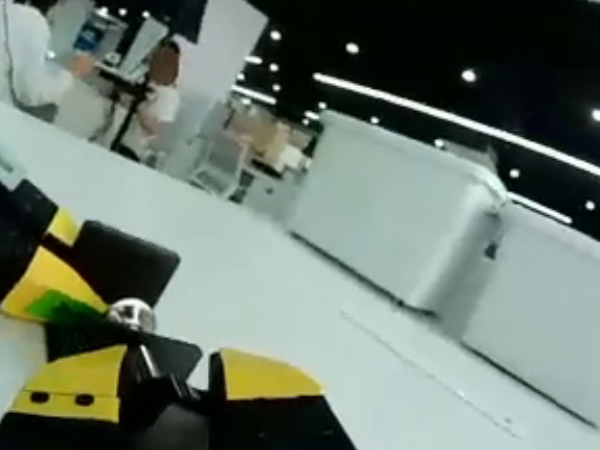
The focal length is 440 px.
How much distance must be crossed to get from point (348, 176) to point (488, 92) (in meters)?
4.45

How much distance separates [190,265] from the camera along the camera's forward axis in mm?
380

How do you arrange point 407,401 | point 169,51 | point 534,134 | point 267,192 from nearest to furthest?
point 407,401, point 169,51, point 267,192, point 534,134

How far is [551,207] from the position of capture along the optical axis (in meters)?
4.94

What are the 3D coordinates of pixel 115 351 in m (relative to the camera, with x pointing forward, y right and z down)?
(0.102, -0.044, 0.034)

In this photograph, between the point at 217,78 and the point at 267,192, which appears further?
the point at 217,78

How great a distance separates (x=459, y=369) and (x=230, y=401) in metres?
0.51

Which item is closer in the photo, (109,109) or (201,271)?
(201,271)

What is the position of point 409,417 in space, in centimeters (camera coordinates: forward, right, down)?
(30.0, 8.8, 14.3)

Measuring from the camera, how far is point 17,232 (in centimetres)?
14.6

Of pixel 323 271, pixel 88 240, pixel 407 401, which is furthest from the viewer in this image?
pixel 323 271

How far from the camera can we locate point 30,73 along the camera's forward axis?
131.0 cm

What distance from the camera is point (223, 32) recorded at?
4.12 m

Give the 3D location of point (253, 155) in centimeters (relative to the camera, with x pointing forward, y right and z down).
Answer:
(383.6, -41.0, -61.5)

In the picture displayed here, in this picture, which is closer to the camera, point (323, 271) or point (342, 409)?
point (342, 409)

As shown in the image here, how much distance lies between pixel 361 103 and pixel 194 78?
215.0cm

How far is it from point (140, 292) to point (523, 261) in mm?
647

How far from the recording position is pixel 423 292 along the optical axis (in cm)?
78.2

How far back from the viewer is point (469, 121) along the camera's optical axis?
16.133ft

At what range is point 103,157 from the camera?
0.60 m

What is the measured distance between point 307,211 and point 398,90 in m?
4.55

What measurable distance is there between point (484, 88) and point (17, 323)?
5.16 meters

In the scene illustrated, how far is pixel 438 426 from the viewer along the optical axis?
0.31 m
